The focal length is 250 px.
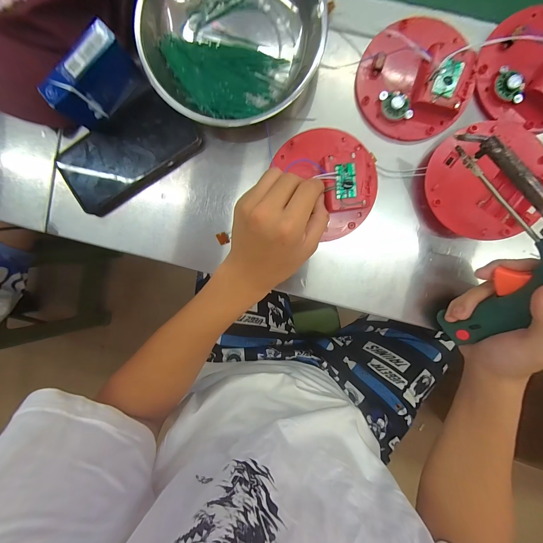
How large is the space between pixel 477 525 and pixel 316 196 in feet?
1.333

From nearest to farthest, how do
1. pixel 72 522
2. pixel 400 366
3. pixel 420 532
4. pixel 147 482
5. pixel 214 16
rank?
pixel 72 522 < pixel 147 482 < pixel 420 532 < pixel 214 16 < pixel 400 366

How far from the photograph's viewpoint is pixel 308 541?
0.608 feet

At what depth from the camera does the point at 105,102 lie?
0.917ft

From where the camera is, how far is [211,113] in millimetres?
283

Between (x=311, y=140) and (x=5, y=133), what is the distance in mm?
422

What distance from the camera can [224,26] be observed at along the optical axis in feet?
0.935

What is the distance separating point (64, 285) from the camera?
3.823ft

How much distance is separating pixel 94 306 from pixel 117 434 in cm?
101.0

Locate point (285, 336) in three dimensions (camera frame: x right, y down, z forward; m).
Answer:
(0.027, 0.129, 0.501)

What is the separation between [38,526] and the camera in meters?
0.165

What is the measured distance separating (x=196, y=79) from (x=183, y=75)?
18 millimetres

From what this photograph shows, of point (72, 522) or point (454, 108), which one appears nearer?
point (72, 522)

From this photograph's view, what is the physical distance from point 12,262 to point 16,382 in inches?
33.70

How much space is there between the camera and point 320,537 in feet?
0.637

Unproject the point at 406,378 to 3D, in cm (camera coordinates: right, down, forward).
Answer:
(23.4, 18.6, 43.9)

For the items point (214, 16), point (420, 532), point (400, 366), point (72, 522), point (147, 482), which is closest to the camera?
point (72, 522)

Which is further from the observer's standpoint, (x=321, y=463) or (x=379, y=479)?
(x=379, y=479)

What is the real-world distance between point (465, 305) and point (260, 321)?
11.92 inches

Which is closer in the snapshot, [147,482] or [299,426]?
[147,482]

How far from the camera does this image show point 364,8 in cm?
27.8

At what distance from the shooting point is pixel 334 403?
13.65 inches

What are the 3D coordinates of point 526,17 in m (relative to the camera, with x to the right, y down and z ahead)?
(0.273, -0.273, 0.271)
